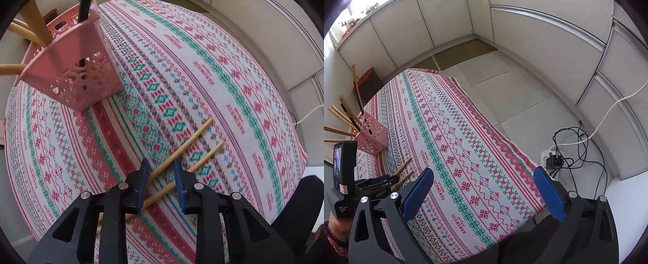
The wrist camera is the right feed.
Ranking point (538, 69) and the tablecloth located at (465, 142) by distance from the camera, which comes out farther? Point (538, 69)
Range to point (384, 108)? 33.0 centimetres
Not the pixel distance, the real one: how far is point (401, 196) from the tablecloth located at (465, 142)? 17.3 centimetres
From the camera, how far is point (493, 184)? 19.4 centimetres
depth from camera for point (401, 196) 6.5 centimetres
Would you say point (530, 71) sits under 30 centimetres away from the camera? No
